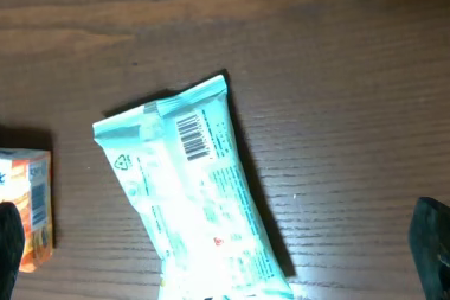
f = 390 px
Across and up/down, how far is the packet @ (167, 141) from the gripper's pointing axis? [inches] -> left 0.9 inches / down 1.6 inches
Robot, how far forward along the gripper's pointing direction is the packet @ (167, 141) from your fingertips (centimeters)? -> 11.2 centimeters
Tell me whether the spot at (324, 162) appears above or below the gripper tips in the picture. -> above
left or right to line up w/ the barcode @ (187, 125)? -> left
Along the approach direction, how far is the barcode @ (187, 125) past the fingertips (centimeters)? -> 11.6 centimeters
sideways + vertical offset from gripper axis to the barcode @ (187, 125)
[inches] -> left 0.5 inches / down 1.3 inches
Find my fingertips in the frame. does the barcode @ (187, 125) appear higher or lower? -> higher
